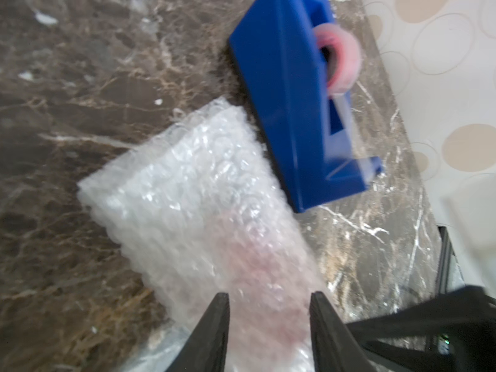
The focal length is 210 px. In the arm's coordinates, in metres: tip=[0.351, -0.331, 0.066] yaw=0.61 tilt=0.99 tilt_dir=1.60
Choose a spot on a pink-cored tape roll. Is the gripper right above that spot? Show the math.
Pink-cored tape roll: pixel (340, 43)
Going straight down, the gripper lands at: (216, 290)
Offset right in the image: about 0.036 m
Offset up in the image: about 0.146 m
Image right, in the arm's axes = (cos(yaw), sin(yaw)) = (cos(0.61), sin(0.61)) = (0.820, 0.573)
Image up, in the arm's axes = (-sin(yaw), cos(yaw)) = (-0.573, 0.820)
Move = offset right * image right + offset up * image up = 0.036 * (0.820, 0.573) + 0.146 * (-0.573, 0.820) = (-0.054, 0.140) m
New position = tip + move = (0.351, -0.331) + (-0.054, 0.140) = (0.297, -0.191) m
Distance to move = sqrt((-0.054)^2 + 0.140^2) = 0.150 m
Lined up (within 0.02 m)? 0.150 >= 0.02, so no
